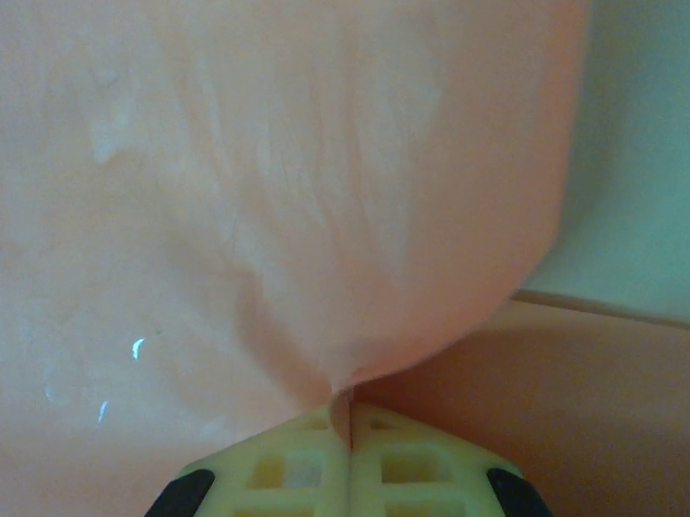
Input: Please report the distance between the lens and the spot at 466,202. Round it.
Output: 8 cm
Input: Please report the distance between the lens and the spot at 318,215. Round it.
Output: 9 cm
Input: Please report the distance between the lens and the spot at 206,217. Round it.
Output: 10 cm
